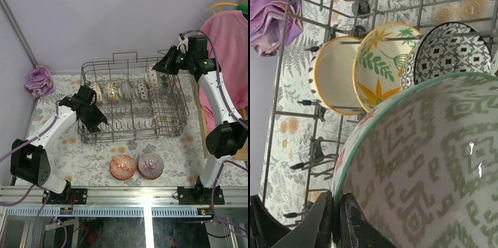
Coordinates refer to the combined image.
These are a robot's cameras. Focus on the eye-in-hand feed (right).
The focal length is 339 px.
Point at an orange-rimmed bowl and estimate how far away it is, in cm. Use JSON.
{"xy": [334, 75], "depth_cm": 45.6}
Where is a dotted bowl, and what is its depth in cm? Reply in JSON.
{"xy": [453, 49], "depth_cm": 36.1}
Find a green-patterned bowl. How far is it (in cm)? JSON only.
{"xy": [448, 166], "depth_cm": 19.8}
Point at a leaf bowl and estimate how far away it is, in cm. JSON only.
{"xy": [386, 62], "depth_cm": 43.0}
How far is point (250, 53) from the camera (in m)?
0.828
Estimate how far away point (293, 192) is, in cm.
76.0
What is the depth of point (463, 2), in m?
0.453
